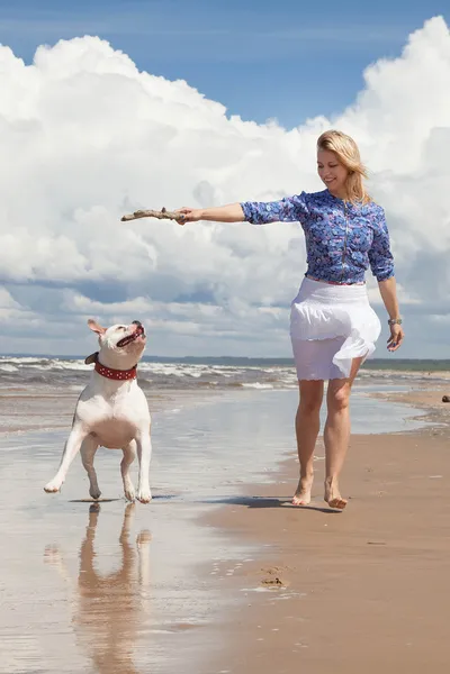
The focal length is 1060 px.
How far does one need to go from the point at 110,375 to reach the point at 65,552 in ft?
6.01

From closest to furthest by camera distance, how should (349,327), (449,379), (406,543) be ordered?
1. (406,543)
2. (349,327)
3. (449,379)

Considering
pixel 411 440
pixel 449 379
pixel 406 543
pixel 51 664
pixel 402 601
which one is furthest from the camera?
pixel 449 379

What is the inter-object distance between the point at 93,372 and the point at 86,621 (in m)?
3.29

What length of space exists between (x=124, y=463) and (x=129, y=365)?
70 centimetres

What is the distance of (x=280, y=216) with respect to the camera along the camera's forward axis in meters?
6.35

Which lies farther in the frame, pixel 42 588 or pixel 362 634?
pixel 42 588

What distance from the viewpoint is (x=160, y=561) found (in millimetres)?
4805

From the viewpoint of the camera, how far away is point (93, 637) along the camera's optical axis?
11.2ft

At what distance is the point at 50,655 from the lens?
10.5 ft

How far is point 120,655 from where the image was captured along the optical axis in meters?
3.19

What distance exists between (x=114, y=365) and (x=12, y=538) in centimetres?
163

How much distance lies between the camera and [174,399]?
958 inches

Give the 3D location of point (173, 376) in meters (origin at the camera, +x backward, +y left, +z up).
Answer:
(-42.56, 2.06, -1.61)

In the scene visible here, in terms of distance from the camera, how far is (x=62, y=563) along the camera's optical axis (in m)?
4.75

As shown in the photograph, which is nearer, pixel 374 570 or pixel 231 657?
pixel 231 657

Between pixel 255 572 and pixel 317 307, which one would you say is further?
pixel 317 307

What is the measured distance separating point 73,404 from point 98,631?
17575 mm

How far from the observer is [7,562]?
4750mm

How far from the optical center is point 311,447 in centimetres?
666

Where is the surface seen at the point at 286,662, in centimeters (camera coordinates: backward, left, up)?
(-312, -18, -96)

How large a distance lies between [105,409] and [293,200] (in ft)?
5.75

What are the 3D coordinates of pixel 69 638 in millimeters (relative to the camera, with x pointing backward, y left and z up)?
(-3395, 500, -970)
